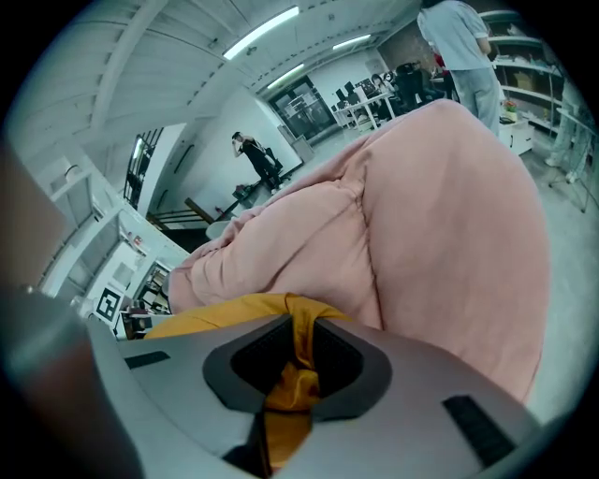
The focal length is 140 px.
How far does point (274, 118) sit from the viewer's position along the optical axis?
3.176 m

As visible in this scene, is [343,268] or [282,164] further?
[282,164]

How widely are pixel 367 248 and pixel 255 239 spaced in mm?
117

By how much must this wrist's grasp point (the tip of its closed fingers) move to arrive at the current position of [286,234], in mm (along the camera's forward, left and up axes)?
(31, 5, 62)

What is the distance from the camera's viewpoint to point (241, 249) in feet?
0.547

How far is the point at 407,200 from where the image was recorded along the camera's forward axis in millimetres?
85

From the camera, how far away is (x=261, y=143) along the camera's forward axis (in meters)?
3.284

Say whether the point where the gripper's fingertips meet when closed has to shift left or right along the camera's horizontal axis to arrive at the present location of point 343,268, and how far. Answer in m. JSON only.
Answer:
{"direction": "right", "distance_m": 0.050}

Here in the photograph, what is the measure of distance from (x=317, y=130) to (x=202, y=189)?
4.522 m

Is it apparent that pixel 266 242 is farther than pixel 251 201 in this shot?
No

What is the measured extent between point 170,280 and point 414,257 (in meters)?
0.516

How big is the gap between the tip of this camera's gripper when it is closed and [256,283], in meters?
0.075

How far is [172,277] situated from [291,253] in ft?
1.309

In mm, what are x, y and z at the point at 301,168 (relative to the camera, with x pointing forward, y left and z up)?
(3675, -73, 2098)

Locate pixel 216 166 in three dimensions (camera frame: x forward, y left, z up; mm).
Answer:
(3487, 2417, 2280)

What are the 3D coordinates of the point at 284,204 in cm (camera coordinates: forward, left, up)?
(14.3, 1.5, 4.1)

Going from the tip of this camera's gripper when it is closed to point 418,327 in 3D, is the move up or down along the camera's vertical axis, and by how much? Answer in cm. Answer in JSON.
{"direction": "down", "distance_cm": 2.1}

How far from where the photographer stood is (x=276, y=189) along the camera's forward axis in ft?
11.426

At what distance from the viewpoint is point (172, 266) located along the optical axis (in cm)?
112.0

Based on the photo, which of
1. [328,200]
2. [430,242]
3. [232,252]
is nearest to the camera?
[430,242]

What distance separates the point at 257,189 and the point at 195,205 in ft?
6.329

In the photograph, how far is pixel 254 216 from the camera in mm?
183

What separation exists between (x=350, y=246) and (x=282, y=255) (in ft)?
0.222

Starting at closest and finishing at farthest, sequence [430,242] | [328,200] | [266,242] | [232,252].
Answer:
[430,242] → [328,200] → [266,242] → [232,252]

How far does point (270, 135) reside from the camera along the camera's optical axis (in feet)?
10.435

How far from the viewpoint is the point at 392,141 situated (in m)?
0.087

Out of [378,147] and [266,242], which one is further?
[266,242]
